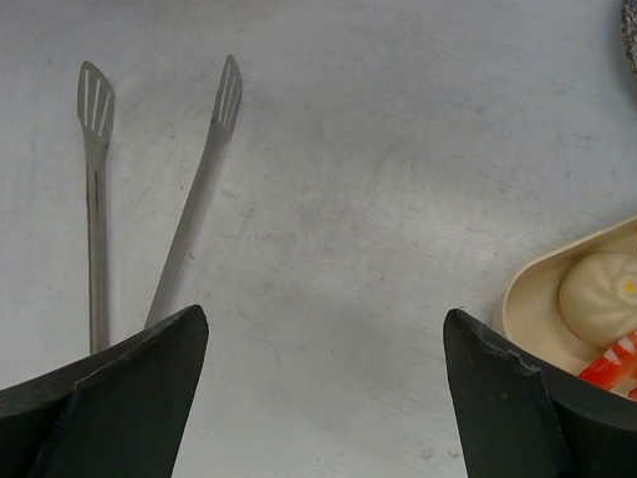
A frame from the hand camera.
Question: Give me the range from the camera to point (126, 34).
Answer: 44.4 centimetres.

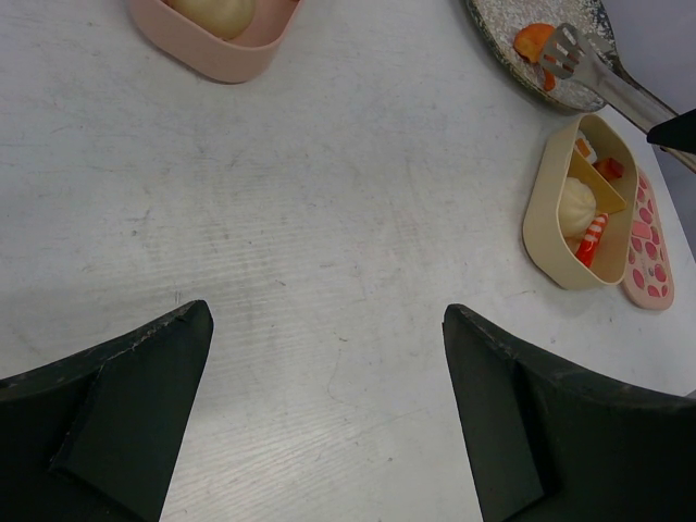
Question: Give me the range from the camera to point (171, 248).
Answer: 25.6 centimetres.

